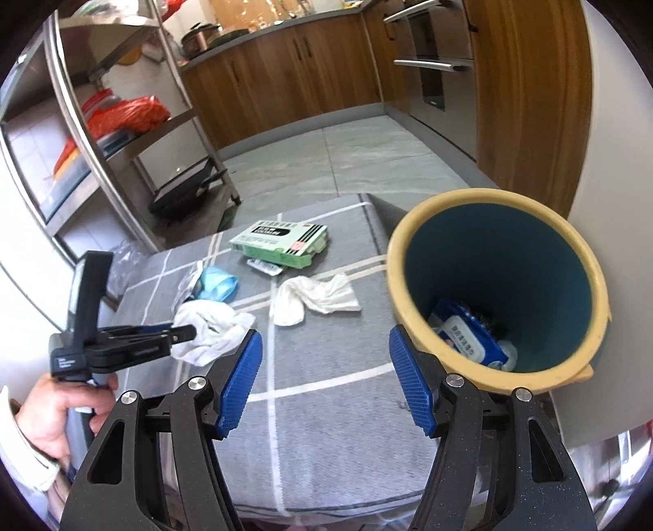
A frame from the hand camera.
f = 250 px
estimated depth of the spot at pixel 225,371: 8.5 cm
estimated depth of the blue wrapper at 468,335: 32.3 cm
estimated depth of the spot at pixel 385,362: 20.6 cm
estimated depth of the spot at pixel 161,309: 33.5 cm
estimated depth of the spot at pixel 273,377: 22.4 cm
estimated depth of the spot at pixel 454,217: 29.3 cm
